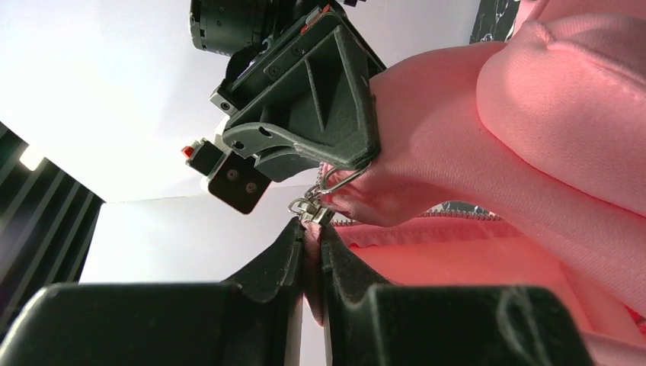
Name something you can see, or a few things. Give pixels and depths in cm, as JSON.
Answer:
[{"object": "metal zipper slider", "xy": [312, 209], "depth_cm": 13.3}]

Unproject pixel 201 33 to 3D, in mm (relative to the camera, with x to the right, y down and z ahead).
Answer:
(-87, -115, 245)

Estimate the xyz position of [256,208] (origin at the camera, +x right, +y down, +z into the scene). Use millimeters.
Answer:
(-178, 66, 969)

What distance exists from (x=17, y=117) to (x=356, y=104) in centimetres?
96.2

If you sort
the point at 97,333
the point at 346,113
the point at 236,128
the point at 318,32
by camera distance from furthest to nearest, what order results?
the point at 236,128 → the point at 318,32 → the point at 346,113 → the point at 97,333

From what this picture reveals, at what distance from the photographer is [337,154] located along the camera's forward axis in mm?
129

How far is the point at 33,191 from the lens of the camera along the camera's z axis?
2537 millimetres

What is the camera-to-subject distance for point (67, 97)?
72.0 centimetres

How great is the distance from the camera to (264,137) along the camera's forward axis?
7.32 inches

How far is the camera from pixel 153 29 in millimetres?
603

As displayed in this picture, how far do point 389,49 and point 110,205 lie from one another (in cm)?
96.7

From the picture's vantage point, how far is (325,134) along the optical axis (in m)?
0.143

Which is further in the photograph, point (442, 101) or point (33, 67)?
point (33, 67)

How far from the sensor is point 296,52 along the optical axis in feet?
0.575

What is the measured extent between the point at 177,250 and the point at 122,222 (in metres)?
0.234

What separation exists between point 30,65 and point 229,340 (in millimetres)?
882

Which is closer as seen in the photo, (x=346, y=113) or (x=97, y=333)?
(x=97, y=333)

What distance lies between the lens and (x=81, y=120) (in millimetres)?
773
